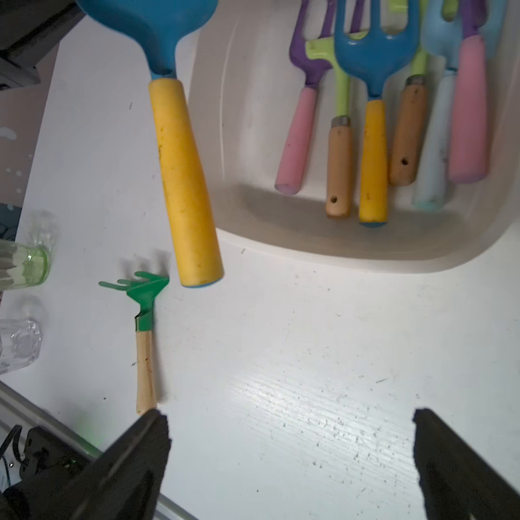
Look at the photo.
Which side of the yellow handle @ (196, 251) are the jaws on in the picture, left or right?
right

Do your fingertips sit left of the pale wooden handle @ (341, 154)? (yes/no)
yes

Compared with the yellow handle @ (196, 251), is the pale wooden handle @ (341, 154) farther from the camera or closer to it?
farther

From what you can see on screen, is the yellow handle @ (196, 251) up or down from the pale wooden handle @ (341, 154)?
down

